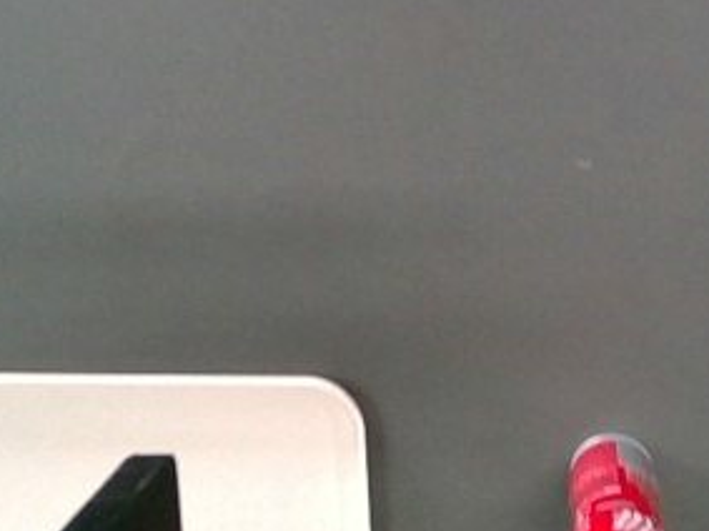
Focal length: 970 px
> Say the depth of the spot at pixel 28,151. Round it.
60 centimeters.
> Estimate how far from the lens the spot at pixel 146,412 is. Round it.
64 centimeters.
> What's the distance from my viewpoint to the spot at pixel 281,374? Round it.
62 centimeters.
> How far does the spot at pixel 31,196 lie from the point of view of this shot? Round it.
61 centimeters.
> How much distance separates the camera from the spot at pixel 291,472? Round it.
64 centimeters.
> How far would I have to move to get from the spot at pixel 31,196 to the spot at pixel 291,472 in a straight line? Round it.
23 centimeters.
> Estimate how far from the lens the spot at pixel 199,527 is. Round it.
66 centimeters.
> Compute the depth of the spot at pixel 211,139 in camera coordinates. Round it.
58 centimeters.
